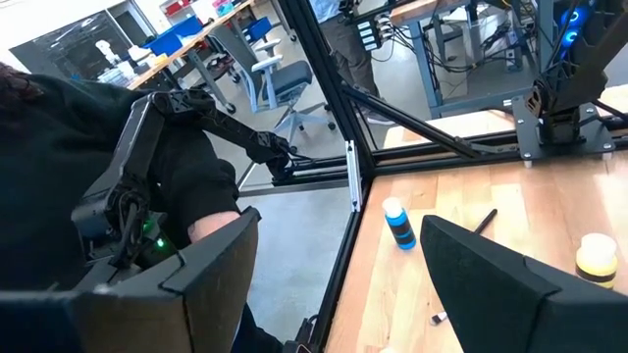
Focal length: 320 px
Query: How far apart are the spot at (478, 197) and the spot at (169, 266) in real space, point to point? Spell it out.
Result: sixty centimetres
Query: From the camera's point of view, is the spot at (616, 206) or the spot at (440, 46) farther away?
Result: the spot at (440, 46)
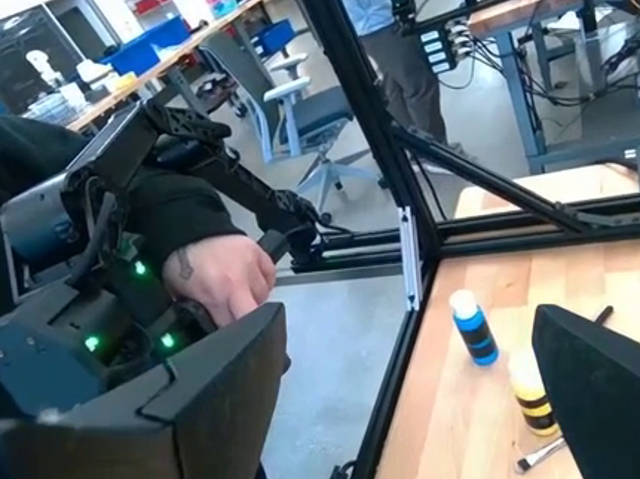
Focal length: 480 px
Query: How far apart are the spot at (521, 95) and the spot at (513, 209) in real space, point to point? Spell it out.
Result: one hundred eighteen centimetres
Query: From the camera's point of view, is the spot at (233, 395) or the spot at (513, 209) farther away?
Result: the spot at (513, 209)
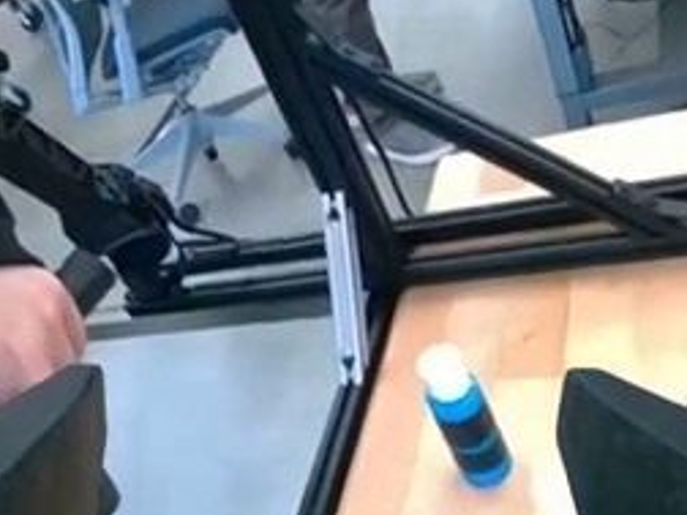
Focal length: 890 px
Query: How far apart are the spot at (94, 107) and the spot at (546, 265) in real space, point to point? Spell it out.
Result: two hundred fourteen centimetres
Query: From the camera's point of view, is the spot at (492, 129) or the spot at (12, 14) farther away?
Result: the spot at (12, 14)
